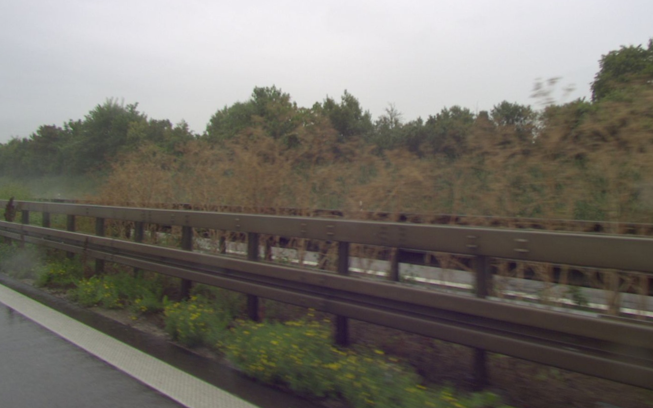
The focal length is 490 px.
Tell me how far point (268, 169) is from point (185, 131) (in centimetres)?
2589

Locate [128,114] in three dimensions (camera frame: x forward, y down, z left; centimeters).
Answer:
(7544, -1323, 3015)

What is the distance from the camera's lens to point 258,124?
48947 millimetres

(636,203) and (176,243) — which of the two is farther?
(176,243)

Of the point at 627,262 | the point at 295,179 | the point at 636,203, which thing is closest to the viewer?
the point at 627,262

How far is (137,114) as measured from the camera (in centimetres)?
7634

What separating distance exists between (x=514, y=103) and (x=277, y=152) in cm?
2231

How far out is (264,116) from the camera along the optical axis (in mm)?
48838

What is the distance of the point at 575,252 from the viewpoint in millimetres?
2806

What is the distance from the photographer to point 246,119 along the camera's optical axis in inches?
2126

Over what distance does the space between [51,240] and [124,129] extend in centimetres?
7035

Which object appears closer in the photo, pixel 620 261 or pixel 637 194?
pixel 620 261

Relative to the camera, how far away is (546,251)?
114 inches

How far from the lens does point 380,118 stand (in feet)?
131

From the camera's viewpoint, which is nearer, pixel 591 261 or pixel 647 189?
pixel 591 261

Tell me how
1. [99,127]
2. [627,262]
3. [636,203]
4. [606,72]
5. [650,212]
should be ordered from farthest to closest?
[99,127], [606,72], [650,212], [636,203], [627,262]

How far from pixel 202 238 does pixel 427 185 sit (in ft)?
18.6

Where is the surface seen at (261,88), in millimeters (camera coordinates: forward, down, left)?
(50684, -11670, 6678)

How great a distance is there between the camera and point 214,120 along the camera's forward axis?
5734cm

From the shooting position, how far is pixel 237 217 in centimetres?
808

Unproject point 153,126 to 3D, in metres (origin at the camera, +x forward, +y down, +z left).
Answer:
(67.95, -10.42, 23.68)

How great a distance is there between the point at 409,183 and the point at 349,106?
132 ft

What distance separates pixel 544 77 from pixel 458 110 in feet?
106
